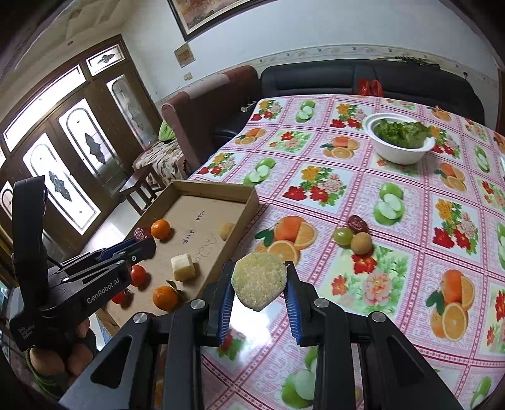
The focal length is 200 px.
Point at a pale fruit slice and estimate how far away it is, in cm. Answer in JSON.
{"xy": [260, 275], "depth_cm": 10.0}
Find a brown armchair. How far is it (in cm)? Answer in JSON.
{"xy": [197, 110], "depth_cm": 121.5}
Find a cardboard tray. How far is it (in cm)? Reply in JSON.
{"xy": [195, 208], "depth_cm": 35.4}
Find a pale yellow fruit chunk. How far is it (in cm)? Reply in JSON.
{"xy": [183, 268], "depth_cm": 23.6}
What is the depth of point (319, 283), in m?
0.21
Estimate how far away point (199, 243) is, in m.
0.29
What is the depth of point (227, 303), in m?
0.08
